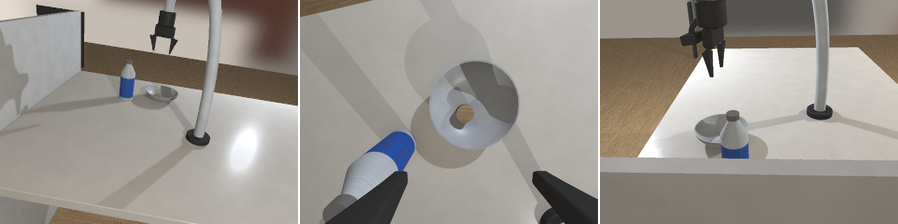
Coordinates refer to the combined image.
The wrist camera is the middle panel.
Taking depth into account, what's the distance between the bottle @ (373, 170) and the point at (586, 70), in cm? 42.2 centimetres
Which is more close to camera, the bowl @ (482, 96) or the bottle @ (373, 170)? the bottle
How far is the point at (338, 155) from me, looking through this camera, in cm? 33.7 centimetres
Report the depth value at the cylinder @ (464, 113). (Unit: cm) 28.7 centimetres
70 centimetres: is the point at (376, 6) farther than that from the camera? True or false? false
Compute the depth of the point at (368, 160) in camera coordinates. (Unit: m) 0.191 metres
